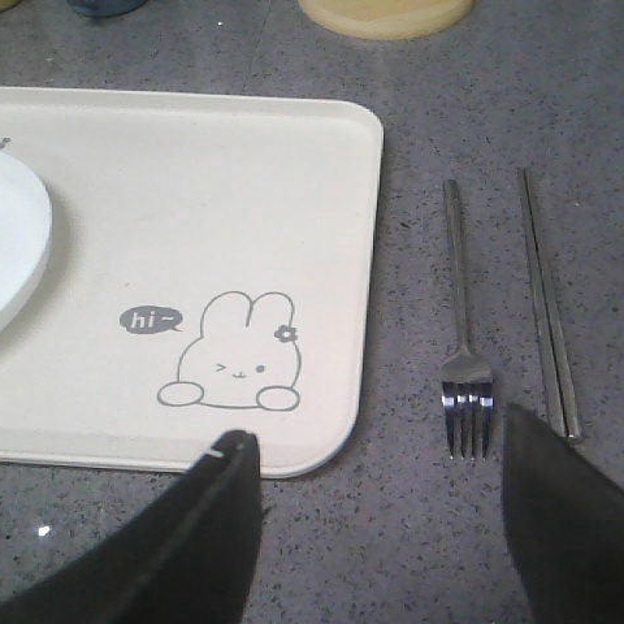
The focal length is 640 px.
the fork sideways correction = 4.1 cm to the right
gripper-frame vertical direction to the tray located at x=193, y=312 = down
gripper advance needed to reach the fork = 18.3 cm
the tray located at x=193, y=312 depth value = 33.6 cm
